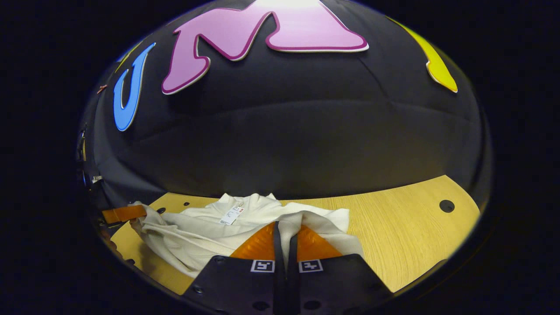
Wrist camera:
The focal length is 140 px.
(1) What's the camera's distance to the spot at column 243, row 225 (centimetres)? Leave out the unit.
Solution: 26.3
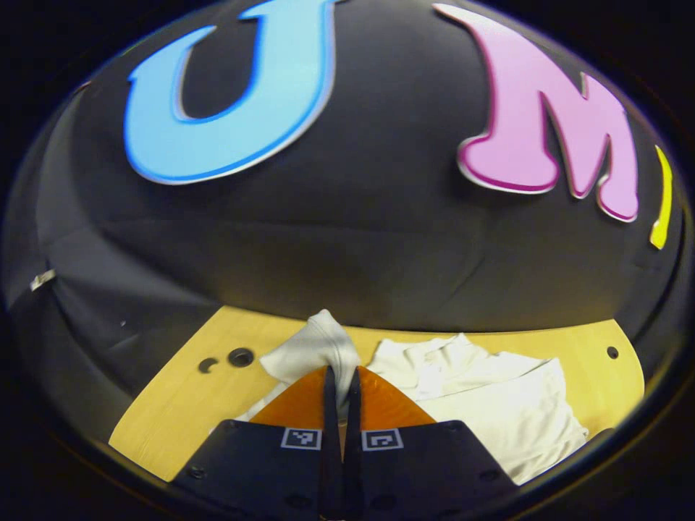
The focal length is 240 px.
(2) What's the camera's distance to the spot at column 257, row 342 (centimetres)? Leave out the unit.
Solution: 38.5
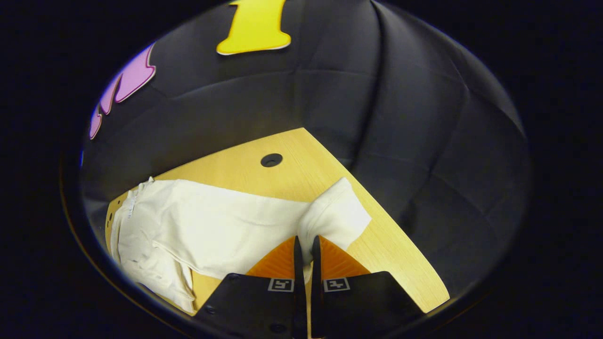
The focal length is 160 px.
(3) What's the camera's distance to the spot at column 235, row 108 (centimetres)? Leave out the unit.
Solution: 33.3
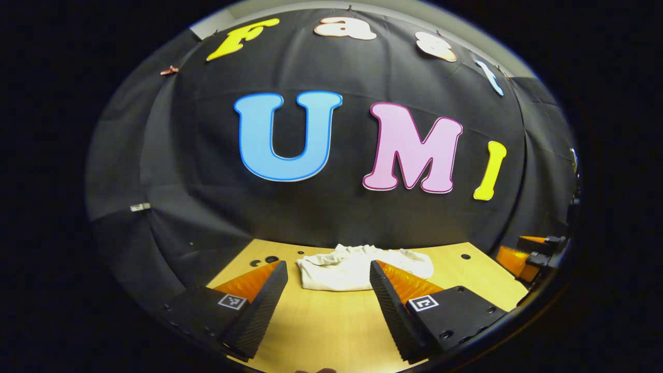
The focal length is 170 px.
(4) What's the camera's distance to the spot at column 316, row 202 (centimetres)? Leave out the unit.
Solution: 53.2
